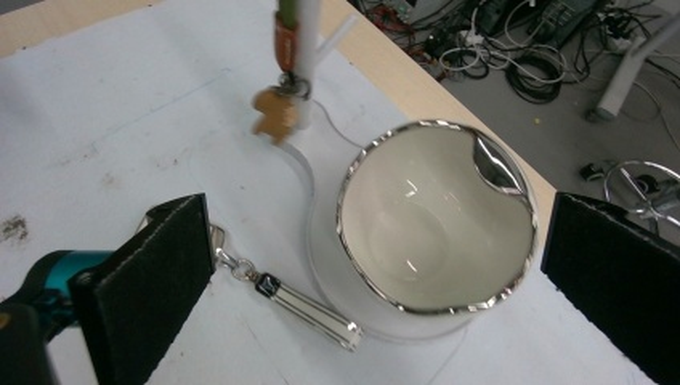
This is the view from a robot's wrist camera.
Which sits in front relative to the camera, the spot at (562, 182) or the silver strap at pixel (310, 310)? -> silver strap at pixel (310, 310)
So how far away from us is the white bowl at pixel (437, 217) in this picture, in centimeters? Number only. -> 28.7
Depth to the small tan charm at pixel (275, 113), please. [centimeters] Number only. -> 27.3
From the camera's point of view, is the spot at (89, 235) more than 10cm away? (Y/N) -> Y
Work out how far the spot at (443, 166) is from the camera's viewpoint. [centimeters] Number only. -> 25.2
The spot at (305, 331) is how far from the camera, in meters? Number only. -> 0.265
